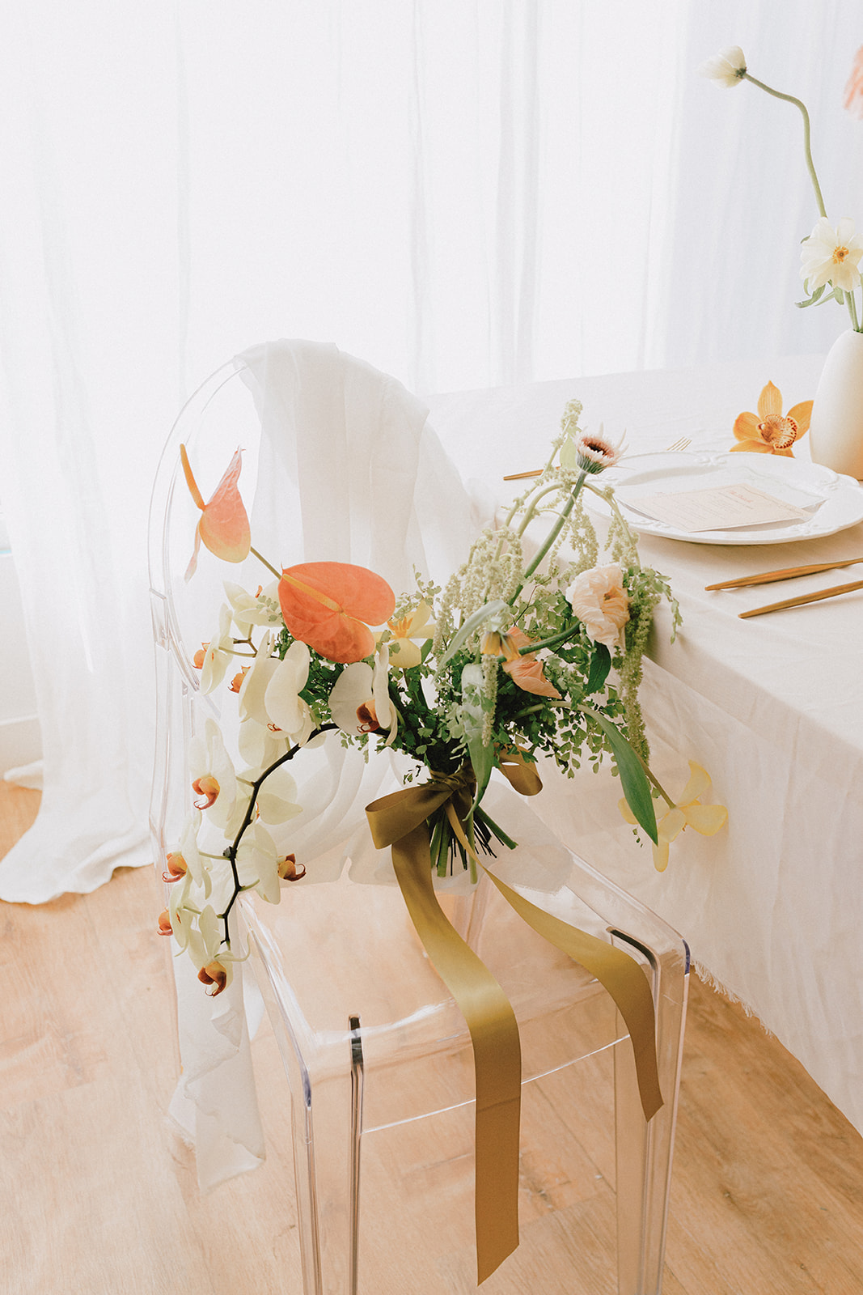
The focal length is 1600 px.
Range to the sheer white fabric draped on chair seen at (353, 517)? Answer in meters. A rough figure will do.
1.7 m
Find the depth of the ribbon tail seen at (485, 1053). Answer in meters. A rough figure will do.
1.4 m
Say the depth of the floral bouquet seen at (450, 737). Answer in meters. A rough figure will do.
1.4 m
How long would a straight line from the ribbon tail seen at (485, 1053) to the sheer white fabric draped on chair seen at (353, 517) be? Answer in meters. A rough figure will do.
0.6 m
